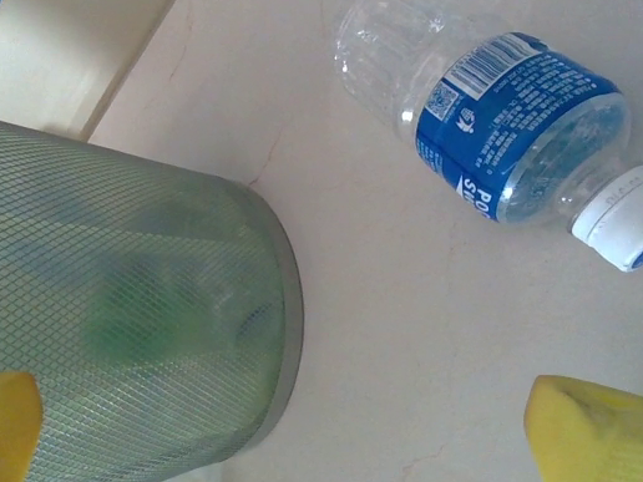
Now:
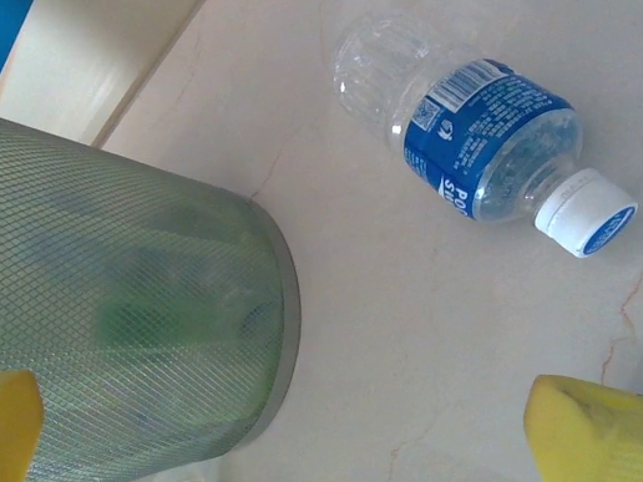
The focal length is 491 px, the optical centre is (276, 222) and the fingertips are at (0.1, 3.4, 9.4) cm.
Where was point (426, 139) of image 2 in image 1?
[442, 131]
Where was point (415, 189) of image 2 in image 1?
[429, 185]
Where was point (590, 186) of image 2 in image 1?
[642, 188]
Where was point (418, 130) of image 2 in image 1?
[432, 119]
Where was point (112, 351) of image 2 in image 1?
[104, 365]
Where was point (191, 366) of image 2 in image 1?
[187, 378]
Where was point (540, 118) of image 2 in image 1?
[581, 107]
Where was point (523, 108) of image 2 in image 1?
[562, 95]
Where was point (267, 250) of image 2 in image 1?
[266, 246]
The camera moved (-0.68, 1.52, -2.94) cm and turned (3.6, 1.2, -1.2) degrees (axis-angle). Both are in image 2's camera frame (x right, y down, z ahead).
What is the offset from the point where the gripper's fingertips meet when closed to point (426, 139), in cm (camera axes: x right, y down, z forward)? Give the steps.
In image 1: (442, 131)
Lens distortion: small
With the camera's turn undone = (442, 131) rotated by (-3.6, -1.2, 1.2) degrees = (431, 166)
Shift in y = 166 − 139 = 27 px
Pixels from centre = 166 − 222 = -56 px
Depth = (focal length × move down − pixels from centre × move ahead) ÷ shift = (491 × 1.52 − (-56) × (-2.94)) ÷ 27 = (746.32 − 164.64) ÷ 27 = 581.68 ÷ 27 = 21.5 cm
Right of the camera = (x − centre x) × depth ÷ focal length = (426 − 276) × 21.5 ÷ 491 = 6.6 cm
Down from the camera = (y − centre y) × depth ÷ focal length = (139 − 222) × 21.5 ÷ 491 = -3.6 cm
From the fingertips = (right, down, depth) − fingertips = (6.6, -3.6, 21.5) − (0.1, 3.4, 9.4) = (6.5, -7.0, 12.1) cm
Between the fingers? no
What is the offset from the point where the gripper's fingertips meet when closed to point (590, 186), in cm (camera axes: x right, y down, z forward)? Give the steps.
In image 1: (642, 188)
Lens distortion: small
With the camera's turn undone = (642, 188) rotated by (-3.6, -1.2, 1.2) degrees = (626, 227)
Shift in y = 227 − 186 = 41 px
Pixels from centre = 227 − 222 = 5 px
Depth = (focal length × move down − pixels from centre × move ahead) ÷ shift = (491 × 1.52 − 5 × (-2.94)) ÷ 41 = (746.32 − (-14.7)) ÷ 41 = 761.02 ÷ 41 = 18.6 cm
Right of the camera = (x − centre x) × depth ÷ focal length = (590 − 276) × 18.6 ÷ 491 = 11.9 cm
Down from the camera = (y − centre y) × depth ÷ focal length = (186 − 222) × 18.6 ÷ 491 = -1.4 cm
From the fingertips = (right, down, depth) − fingertips = (11.9, -1.4, 18.6) − (0.1, 3.4, 9.4) = (11.8, -4.8, 9.2) cm
Between the fingers? no
